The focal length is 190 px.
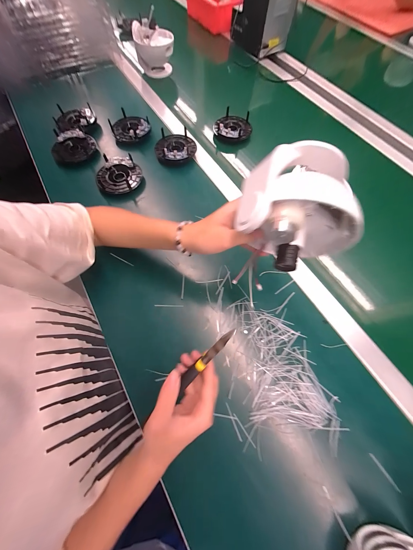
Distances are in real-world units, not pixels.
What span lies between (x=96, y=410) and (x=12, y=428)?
0.260 ft

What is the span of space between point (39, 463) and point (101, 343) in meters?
0.152

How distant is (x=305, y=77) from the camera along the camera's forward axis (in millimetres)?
655

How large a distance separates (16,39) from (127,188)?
608 millimetres

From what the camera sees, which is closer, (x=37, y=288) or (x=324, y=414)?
(x=37, y=288)

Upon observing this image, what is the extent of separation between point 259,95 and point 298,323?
0.892 metres

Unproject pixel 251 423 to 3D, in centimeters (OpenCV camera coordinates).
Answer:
(6.6, 21.8, 28.5)

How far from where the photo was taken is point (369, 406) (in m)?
0.300

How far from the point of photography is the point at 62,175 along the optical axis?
0.733m

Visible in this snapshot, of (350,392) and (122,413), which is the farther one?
(350,392)

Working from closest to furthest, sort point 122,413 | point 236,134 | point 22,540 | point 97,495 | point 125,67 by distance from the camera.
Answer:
point 22,540 → point 97,495 → point 122,413 → point 236,134 → point 125,67

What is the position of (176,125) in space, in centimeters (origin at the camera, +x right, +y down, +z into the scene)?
(-9.9, -48.8, 63.1)

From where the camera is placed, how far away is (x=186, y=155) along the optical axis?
0.466 m

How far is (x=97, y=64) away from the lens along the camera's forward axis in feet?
2.085

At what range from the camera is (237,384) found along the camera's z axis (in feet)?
0.999

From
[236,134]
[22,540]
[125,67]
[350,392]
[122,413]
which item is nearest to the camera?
[22,540]

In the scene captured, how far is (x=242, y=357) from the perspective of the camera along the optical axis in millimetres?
320

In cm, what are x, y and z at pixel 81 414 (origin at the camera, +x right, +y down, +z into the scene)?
(-13.1, 14.7, 20.3)

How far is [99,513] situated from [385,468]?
36.6 cm

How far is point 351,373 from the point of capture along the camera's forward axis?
0.313 meters

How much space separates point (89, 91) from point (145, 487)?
99.7 centimetres

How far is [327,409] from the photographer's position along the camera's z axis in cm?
29.2
